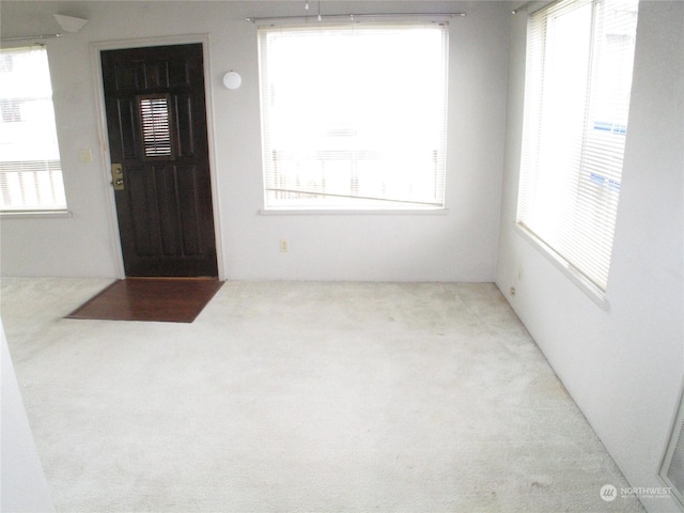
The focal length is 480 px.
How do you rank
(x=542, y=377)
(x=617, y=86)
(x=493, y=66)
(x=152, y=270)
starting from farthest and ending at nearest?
(x=152, y=270) → (x=493, y=66) → (x=542, y=377) → (x=617, y=86)

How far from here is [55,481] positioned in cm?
199

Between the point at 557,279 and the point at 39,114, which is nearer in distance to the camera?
the point at 557,279

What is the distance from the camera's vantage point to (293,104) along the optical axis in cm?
395

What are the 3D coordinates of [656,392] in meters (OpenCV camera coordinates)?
(1.14, 0.49, 1.75)

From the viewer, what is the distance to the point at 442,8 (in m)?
3.66

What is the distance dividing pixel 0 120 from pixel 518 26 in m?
4.32

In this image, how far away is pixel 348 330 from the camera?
3.31 m

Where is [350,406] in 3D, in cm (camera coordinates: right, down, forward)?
(4, 76, 246)

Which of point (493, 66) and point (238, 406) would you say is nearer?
point (238, 406)

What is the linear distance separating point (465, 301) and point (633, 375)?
1.87 meters

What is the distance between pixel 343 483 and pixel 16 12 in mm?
4414

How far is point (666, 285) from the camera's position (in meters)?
1.70

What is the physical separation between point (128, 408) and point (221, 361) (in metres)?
0.60

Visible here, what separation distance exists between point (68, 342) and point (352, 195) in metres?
2.36

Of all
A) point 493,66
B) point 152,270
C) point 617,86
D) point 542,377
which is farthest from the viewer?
point 152,270

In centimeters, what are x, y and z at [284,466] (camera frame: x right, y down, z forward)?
(-24, 89, 205)

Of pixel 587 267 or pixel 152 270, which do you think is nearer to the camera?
pixel 587 267

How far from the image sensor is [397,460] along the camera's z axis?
6.81ft

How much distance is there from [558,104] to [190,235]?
3.08m

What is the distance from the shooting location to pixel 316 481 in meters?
1.97

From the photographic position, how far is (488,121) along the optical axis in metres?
3.85

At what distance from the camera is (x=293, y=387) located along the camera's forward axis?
2645 mm
